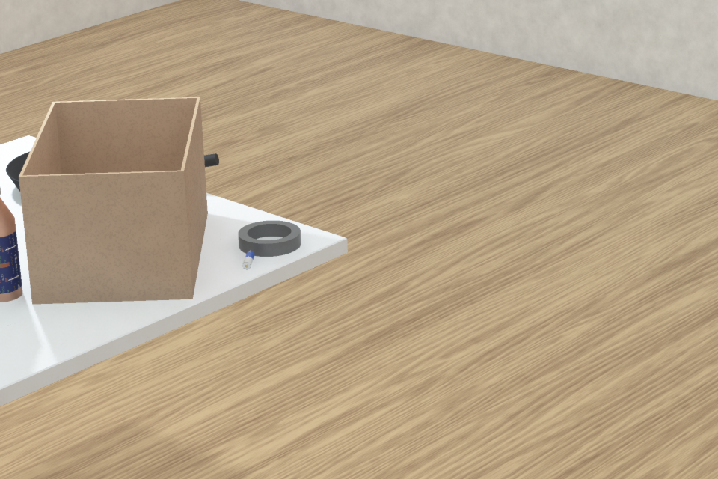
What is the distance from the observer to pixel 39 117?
6496mm

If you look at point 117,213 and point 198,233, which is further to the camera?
point 198,233

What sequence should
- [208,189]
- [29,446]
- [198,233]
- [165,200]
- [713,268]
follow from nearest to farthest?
[165,200]
[198,233]
[29,446]
[713,268]
[208,189]

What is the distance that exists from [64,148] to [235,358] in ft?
4.694

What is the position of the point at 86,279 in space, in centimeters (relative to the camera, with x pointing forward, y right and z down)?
(303.5, -43.9, 6.4)

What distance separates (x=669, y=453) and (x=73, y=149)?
1.580 m

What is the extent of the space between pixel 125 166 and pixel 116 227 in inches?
14.86

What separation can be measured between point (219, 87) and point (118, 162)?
341.6 cm

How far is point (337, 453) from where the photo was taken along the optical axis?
4217mm

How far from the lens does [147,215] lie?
2.994 meters

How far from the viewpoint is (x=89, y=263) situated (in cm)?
302.4

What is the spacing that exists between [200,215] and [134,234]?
0.814ft

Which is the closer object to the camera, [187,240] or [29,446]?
[187,240]

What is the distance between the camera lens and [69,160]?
3.355 metres

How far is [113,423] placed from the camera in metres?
4.380

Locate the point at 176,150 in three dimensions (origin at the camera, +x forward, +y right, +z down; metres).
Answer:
(3.350, -0.324, -0.157)

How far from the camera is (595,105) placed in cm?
643.0

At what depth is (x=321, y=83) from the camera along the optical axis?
6.761 m

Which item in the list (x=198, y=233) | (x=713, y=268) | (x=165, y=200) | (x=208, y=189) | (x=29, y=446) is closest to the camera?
(x=165, y=200)

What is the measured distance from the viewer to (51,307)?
303.7 cm

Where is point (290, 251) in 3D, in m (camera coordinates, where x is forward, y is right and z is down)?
(3.216, -0.117, 0.020)

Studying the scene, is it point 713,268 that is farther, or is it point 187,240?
point 713,268

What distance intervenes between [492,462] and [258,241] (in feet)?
3.817
